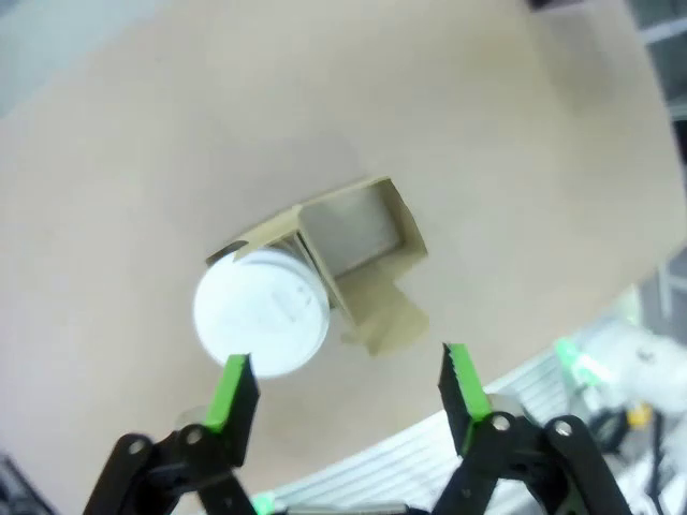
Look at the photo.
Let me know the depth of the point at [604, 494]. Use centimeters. 6.3 centimeters
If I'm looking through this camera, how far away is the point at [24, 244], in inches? 14.6 inches
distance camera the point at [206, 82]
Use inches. 14.7 inches
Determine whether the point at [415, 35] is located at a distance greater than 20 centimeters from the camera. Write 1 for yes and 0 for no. 1
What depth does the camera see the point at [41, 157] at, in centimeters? 36.0 centimeters
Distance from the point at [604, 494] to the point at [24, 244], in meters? 0.559 meters
